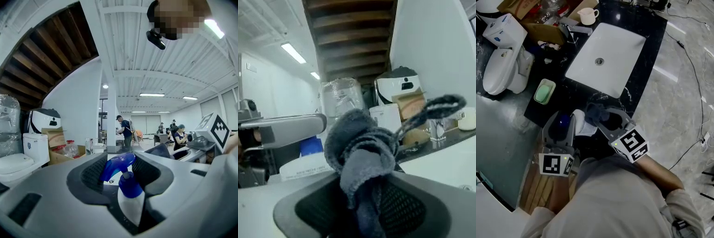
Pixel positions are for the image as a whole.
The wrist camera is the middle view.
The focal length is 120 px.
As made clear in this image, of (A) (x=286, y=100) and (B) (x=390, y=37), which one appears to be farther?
(A) (x=286, y=100)

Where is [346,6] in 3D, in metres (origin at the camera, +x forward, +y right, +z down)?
(1.271, -0.171, -1.485)

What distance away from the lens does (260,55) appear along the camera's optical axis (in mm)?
2007

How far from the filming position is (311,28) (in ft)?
4.641

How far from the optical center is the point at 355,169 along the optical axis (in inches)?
2.91

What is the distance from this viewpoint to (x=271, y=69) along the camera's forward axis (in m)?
2.460

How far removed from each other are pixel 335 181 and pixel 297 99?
414.2 cm

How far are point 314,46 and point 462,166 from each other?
7.121ft

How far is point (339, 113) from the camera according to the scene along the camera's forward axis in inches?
56.91

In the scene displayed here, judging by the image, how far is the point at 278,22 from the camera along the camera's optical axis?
1478 mm

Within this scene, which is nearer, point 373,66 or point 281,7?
point 281,7

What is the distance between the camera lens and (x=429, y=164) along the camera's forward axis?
0.323 meters

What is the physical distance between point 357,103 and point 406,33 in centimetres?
121.4

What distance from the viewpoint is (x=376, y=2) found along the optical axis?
1.243 m

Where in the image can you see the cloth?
(361,149)

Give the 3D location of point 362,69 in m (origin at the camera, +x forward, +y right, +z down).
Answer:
(2.339, 0.099, -1.004)

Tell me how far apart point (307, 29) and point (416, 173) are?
8.872 ft

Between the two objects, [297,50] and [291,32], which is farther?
[297,50]
